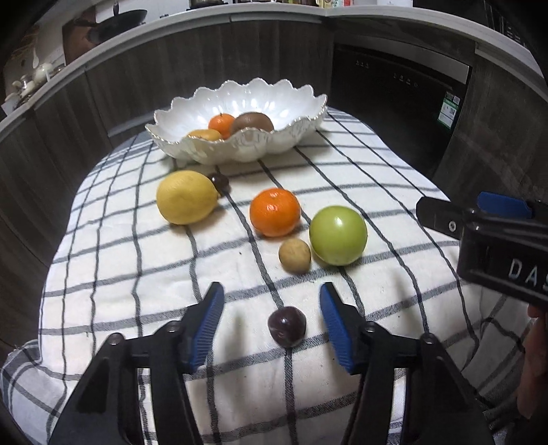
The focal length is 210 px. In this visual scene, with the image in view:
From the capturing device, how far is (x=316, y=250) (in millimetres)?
159

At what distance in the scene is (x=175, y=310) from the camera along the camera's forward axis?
152 millimetres

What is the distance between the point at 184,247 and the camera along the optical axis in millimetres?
195

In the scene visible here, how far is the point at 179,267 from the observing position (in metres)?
0.18

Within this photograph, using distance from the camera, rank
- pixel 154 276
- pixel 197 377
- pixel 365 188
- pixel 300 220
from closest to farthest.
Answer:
pixel 197 377 → pixel 154 276 → pixel 300 220 → pixel 365 188

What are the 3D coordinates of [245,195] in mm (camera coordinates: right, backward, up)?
(-30, -238, 42)

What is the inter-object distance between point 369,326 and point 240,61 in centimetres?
88.6

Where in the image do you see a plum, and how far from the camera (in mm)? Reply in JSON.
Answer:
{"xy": [286, 326], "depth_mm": 124}

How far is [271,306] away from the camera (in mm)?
156

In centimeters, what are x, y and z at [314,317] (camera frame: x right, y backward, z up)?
(3.3, -14.9, -6.4)

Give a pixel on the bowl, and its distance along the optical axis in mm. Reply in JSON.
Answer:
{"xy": [239, 143], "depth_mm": 211}

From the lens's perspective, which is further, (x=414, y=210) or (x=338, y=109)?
(x=338, y=109)

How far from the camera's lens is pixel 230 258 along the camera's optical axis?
0.18m

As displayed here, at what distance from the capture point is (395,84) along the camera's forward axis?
412 millimetres

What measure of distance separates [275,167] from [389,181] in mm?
158

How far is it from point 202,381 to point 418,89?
676mm

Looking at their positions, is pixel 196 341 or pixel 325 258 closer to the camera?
pixel 196 341

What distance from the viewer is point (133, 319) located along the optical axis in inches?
5.68

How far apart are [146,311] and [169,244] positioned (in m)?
0.07
